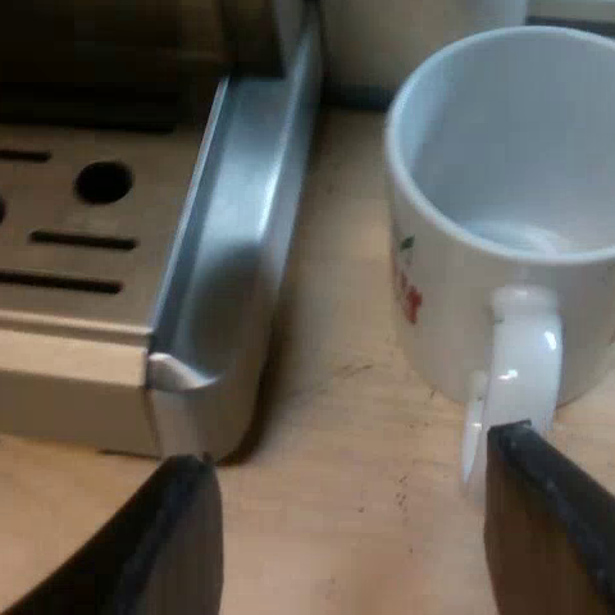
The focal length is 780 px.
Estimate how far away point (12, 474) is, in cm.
26.7
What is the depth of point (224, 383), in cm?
22.8
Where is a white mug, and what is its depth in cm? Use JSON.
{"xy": [538, 192], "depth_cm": 27.3}
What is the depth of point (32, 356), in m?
0.226
